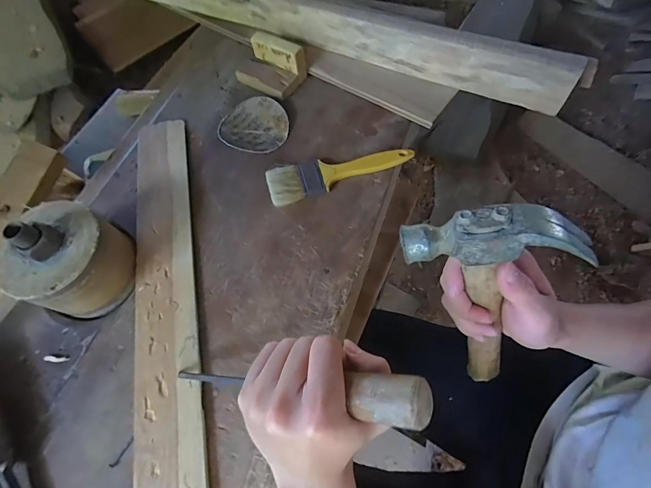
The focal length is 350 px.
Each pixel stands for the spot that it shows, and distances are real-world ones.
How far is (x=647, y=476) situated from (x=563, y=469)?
113 millimetres

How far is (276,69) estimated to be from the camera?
47.9cm

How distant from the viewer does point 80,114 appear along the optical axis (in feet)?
4.44

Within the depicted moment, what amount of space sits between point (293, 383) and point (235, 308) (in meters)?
0.17

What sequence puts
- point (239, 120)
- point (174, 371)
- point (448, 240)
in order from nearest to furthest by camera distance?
point (448, 240) < point (174, 371) < point (239, 120)

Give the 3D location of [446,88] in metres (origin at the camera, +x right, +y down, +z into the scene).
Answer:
(0.154, -0.199, 0.450)

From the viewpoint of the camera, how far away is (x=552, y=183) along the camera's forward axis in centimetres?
122.2

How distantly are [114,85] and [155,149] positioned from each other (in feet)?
5.41

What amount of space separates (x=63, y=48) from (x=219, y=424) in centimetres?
156.3

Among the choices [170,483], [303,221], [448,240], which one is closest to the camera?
[448,240]

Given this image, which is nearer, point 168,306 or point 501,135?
point 168,306

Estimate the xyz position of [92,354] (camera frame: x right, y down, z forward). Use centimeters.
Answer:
(-23.6, 11.2, 35.7)

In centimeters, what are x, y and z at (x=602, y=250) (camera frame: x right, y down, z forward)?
(87.3, 2.1, 110.9)

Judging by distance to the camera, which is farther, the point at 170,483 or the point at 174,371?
the point at 174,371

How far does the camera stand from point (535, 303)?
0.831ft

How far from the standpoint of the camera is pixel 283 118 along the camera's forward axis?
18.10 inches

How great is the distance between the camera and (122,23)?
133.2 centimetres

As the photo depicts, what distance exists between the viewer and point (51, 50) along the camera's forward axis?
127.2 cm

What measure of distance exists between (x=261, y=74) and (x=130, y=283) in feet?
1.04

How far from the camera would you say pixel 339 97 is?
47.0 centimetres

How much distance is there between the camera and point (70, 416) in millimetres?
333

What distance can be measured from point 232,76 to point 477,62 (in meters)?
0.33

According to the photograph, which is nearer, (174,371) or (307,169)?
(174,371)
